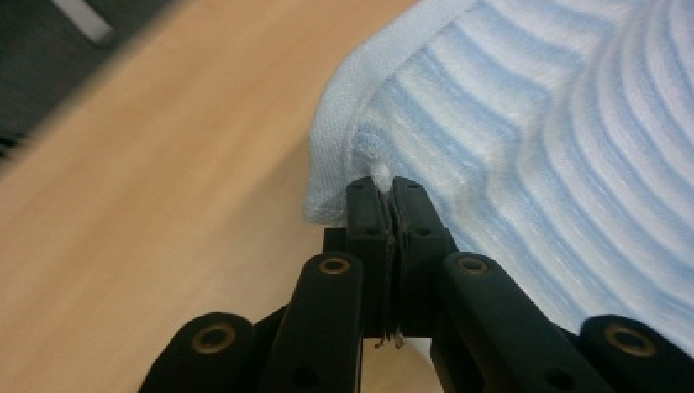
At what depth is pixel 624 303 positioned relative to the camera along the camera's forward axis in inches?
7.90

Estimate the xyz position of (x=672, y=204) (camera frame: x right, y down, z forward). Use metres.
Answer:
(0.186, 0.004, 0.206)

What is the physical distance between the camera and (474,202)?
21.0 cm

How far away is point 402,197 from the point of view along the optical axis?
0.11 meters

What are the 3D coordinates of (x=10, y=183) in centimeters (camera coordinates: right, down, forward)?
(-23.9, -0.9, 25.8)

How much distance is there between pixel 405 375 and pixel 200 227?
0.15 m

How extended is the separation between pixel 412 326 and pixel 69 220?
26.2 cm

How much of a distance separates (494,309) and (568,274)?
177mm

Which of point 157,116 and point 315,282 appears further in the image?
point 157,116

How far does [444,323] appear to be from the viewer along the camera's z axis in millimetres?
77

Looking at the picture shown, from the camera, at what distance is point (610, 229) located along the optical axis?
0.21m

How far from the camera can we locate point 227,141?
9.88 inches

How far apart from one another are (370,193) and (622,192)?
7.20 inches

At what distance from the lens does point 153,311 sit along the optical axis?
8.93 inches

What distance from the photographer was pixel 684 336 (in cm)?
19.2

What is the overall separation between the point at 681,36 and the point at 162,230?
0.35 m

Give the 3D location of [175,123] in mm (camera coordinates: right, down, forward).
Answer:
(-121, -52, 258)

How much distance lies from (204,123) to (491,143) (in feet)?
0.63

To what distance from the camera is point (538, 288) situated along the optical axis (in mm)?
205

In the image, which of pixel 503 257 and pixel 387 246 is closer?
pixel 387 246

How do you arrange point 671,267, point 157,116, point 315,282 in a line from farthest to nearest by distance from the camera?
point 157,116, point 671,267, point 315,282

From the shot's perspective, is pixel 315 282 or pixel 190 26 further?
pixel 190 26

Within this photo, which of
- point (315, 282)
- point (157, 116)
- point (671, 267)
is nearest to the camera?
point (315, 282)
